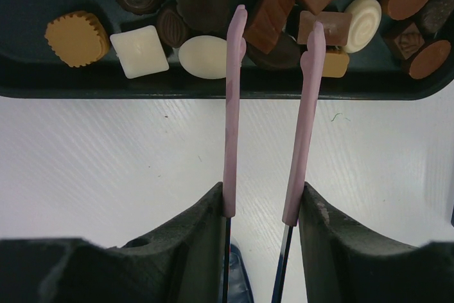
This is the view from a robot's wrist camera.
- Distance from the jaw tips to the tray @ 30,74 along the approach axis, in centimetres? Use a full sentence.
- Ignoring sideways offset, the tray @ 30,74 is ahead of the fingertips along the approach axis by 6.2 cm.
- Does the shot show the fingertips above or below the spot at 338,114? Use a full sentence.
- In the shot, the fingertips are below the spot at 338,114.
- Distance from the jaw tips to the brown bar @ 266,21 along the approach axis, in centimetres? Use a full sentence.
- Ignoring sideways offset, the brown bar @ 266,21 is ahead of the fingertips along the approach axis by 8.4 cm.
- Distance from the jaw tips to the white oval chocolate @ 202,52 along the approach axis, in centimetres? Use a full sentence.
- Ignoring sideways offset, the white oval chocolate @ 202,52 is ahead of the fingertips along the approach axis by 7.8 cm.
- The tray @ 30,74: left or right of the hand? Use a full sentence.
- Relative to the end effector, the tray @ 30,74 falls on the left.
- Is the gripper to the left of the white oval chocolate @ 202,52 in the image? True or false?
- False
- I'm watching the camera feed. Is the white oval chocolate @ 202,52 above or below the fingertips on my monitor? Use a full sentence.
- In the photo, the white oval chocolate @ 202,52 is above the fingertips.
